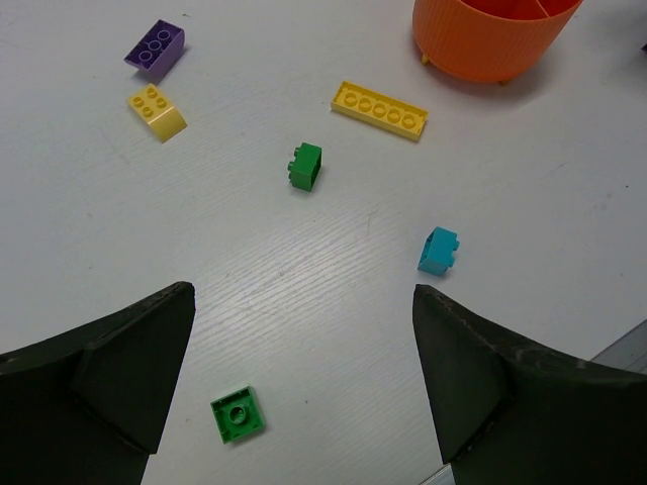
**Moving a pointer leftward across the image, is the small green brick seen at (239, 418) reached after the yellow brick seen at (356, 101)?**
yes

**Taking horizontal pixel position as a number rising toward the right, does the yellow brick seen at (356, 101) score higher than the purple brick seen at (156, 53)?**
yes

